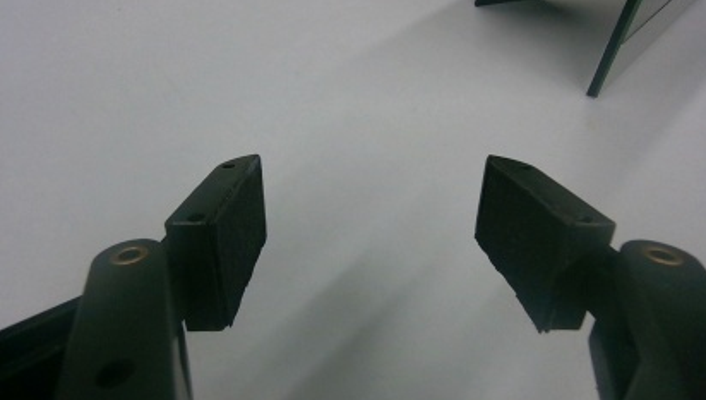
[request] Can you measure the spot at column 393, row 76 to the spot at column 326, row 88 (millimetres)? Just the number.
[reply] 37
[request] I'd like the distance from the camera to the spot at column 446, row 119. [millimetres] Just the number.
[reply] 185
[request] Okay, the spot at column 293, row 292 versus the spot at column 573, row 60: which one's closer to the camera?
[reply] spot at column 293, row 292
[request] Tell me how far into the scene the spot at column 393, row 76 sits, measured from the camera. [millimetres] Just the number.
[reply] 200
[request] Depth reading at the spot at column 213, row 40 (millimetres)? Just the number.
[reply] 206
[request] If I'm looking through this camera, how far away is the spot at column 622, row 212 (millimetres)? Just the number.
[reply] 163
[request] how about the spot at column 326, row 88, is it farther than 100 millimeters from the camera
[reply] yes
